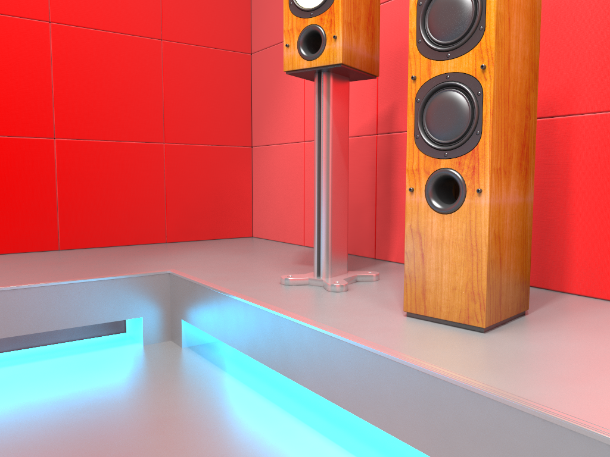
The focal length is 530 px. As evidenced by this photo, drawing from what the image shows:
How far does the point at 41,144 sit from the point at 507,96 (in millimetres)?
1982

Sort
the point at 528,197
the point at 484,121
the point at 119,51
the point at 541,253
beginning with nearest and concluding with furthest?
the point at 484,121 < the point at 528,197 < the point at 541,253 < the point at 119,51

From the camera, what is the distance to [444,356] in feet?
3.16

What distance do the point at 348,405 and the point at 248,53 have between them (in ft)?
7.38

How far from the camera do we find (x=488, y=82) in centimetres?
106

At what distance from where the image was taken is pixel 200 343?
6.02 feet

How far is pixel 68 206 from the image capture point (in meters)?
2.39

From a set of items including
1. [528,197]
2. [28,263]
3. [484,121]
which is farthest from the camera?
[28,263]

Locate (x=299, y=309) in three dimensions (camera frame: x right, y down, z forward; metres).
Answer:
(-0.01, 0.20, 1.31)

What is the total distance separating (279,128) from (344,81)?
1090mm

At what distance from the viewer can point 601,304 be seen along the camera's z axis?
1.37 meters

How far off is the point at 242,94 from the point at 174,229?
81cm

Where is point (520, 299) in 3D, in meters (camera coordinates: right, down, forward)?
(0.50, 0.17, 1.23)

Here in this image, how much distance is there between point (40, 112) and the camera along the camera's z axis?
2296 millimetres

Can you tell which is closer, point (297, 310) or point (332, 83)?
point (297, 310)

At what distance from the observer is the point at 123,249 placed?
8.02 feet

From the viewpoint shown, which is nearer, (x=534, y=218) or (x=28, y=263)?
(x=534, y=218)

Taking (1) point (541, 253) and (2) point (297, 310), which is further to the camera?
(1) point (541, 253)

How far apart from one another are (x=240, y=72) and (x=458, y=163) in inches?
77.7

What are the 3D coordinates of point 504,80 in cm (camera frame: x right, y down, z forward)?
(41, -31, 109)

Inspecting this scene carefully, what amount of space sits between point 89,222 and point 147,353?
968 mm

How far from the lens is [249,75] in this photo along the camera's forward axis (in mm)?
2872

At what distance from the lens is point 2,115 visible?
221 cm
